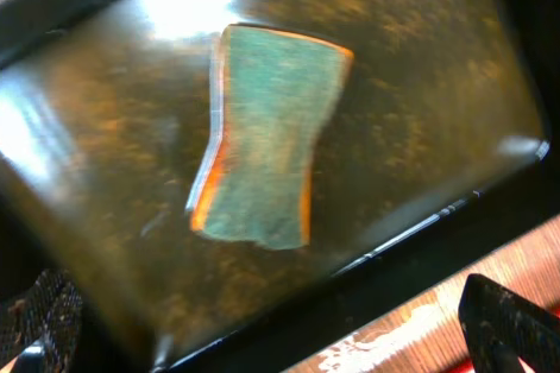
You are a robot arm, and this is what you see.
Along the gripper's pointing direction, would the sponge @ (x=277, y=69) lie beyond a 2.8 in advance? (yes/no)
Yes
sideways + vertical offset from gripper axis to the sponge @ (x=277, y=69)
0.2 in right, then 1.2 in up
